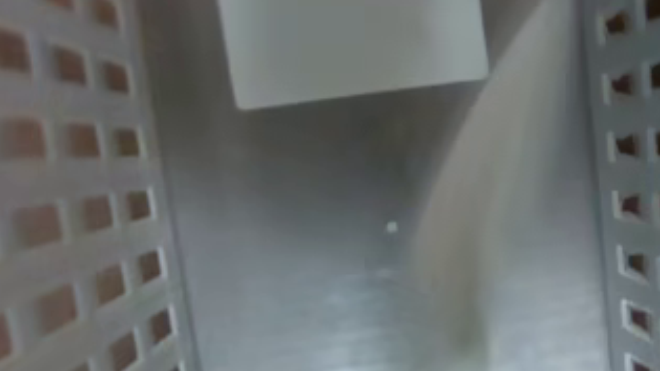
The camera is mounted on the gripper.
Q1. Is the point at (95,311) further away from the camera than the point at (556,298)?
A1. No

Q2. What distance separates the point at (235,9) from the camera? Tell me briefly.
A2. I'd say 16.6 centimeters.

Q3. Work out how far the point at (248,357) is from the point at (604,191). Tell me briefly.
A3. About 9.7 centimeters apart.

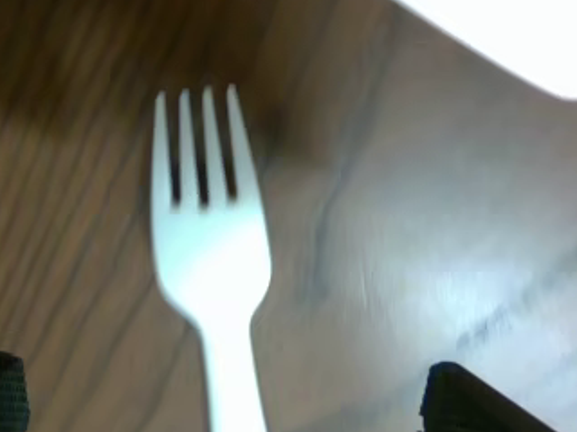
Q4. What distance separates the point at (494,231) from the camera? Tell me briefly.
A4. I'd say 14.2 centimeters.

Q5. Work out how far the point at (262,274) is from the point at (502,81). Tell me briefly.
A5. About 6.7 centimeters apart.

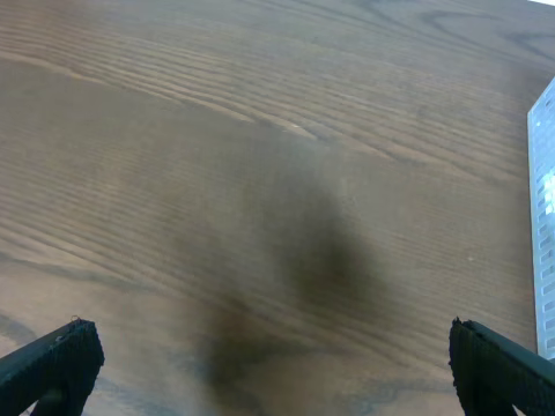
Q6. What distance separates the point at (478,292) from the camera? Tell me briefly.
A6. I'd say 28.9 centimeters.

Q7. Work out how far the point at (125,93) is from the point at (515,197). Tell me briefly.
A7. About 38.0 centimeters apart.

